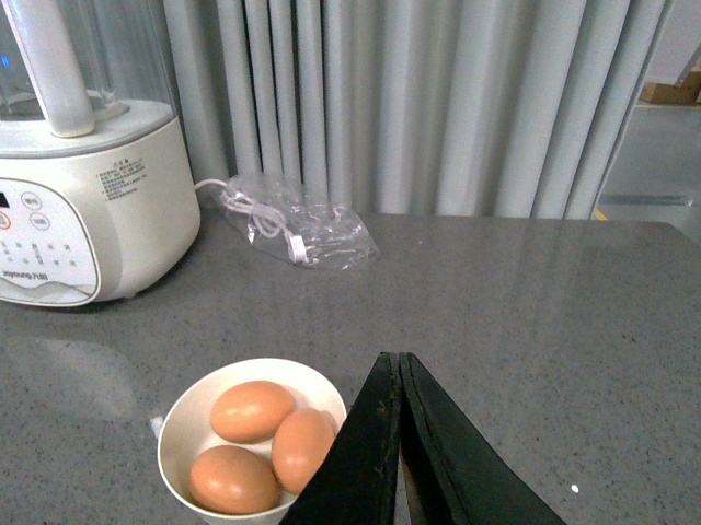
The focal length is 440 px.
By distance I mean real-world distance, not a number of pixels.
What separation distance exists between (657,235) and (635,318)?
0.219 metres

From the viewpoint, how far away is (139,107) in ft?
1.567

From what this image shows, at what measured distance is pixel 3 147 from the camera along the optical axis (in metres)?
0.351

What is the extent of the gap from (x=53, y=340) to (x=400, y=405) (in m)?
0.443

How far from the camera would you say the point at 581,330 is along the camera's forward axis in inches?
16.86

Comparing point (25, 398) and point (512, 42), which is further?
point (512, 42)

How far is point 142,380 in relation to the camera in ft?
1.213

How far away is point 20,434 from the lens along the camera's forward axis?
12.73 inches

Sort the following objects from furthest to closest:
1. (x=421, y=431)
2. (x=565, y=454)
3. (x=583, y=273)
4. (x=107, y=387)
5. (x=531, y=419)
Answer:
(x=583, y=273), (x=107, y=387), (x=531, y=419), (x=565, y=454), (x=421, y=431)

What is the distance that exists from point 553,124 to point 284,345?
1.516ft

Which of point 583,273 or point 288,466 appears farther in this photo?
point 583,273

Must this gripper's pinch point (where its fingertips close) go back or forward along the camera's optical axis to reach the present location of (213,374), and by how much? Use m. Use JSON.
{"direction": "forward", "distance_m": 0.212}

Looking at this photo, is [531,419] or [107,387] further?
[107,387]

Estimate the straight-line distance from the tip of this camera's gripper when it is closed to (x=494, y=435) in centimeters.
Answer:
26.7

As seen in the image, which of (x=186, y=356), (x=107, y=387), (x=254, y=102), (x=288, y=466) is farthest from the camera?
(x=254, y=102)

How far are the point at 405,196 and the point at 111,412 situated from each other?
469 millimetres

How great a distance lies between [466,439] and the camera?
0.070 metres

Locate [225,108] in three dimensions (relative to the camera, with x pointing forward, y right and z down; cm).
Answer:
(59.7, -17.3, -21.9)

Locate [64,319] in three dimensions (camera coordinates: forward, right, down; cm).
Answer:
(43.7, -29.0, 5.3)

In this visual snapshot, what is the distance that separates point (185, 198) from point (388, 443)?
0.486 meters

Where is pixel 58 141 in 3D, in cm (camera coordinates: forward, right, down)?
(36.9, -25.0, -10.8)

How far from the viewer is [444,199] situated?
0.656 metres

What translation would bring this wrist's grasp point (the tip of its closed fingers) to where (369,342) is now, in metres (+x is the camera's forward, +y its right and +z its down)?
(0.311, 0.010, 0.048)

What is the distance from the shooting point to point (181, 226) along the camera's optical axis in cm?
49.3

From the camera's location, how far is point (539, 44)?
1.739ft

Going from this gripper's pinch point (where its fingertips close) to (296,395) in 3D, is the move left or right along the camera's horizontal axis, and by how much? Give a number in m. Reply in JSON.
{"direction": "left", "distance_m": 0.048}

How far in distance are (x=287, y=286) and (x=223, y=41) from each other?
0.312 m
